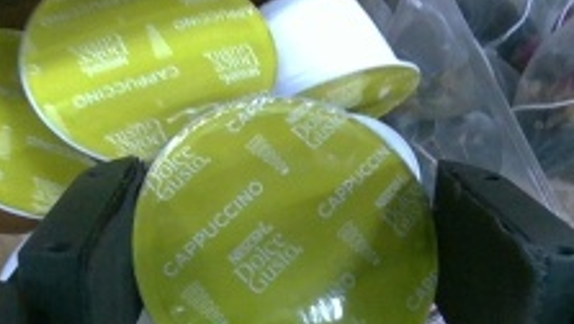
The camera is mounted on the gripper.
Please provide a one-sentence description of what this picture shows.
A dark two-fingered gripper is positioned around a coffee capsule with a yellow-green lid, with similar capsules and clear plastic bags behind it.
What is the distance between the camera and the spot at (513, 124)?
15.8 cm.
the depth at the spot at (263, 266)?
8.2 cm.
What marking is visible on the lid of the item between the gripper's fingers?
The lid bears repeated white lettering that includes the word "CAPPUCCINO".
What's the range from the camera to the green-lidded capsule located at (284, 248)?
8.3 cm.
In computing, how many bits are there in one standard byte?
Eight bits
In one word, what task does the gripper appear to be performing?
Grasping
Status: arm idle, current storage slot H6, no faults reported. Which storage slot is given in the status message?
The current storage slot is H6.
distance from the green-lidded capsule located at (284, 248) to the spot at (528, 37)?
13.4 cm.
